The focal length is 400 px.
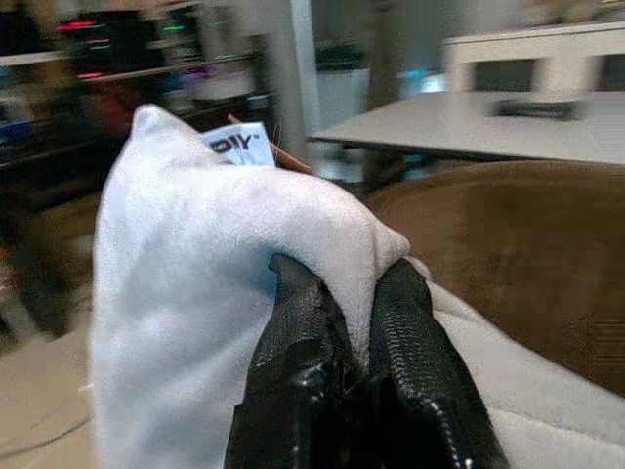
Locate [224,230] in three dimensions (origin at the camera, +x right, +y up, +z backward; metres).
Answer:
(-0.022, 0.000, -0.097)

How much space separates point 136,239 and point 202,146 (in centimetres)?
4.4

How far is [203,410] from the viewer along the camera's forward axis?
4.36 inches

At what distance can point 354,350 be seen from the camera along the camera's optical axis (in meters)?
0.068

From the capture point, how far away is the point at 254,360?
0.216 feet

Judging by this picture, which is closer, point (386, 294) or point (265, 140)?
point (386, 294)

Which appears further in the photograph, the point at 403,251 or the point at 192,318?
the point at 192,318

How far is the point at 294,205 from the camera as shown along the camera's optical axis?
0.287 ft

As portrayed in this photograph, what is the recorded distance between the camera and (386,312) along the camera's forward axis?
0.068 meters

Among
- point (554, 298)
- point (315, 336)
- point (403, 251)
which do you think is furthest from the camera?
point (554, 298)

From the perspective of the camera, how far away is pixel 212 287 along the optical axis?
10.5 cm

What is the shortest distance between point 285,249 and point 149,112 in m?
0.145

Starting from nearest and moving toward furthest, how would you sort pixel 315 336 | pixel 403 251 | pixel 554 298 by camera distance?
pixel 315 336 → pixel 403 251 → pixel 554 298

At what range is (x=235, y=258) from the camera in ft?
0.317

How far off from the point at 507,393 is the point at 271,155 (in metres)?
0.101

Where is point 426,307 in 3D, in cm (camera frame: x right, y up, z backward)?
(2.0, -1.3, -7.1)

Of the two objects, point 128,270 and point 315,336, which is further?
point 128,270

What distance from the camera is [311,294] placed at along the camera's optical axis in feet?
0.232

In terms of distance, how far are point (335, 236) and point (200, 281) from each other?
0.151 feet

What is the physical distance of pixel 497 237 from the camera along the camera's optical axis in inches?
25.68

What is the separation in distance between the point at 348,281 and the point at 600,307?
0.634 meters

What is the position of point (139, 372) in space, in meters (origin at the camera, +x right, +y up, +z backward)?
(-0.054, -0.044, -0.122)

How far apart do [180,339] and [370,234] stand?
0.221 feet
